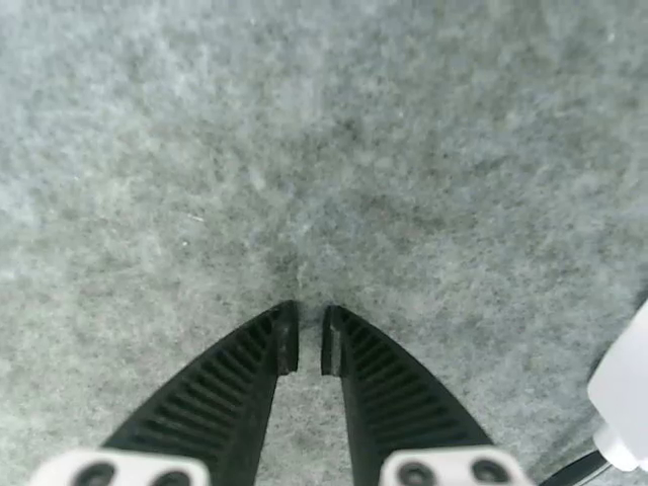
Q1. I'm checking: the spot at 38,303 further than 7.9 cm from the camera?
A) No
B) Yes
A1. B

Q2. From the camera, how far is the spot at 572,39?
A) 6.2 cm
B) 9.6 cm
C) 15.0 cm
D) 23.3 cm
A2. B

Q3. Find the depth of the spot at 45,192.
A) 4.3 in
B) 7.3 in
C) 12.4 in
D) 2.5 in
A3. A

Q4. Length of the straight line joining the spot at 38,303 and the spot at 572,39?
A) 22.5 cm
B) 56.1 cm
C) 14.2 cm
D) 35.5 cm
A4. C

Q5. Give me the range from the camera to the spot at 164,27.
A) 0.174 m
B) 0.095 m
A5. B

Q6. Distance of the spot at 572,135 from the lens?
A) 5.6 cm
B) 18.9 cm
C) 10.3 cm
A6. C

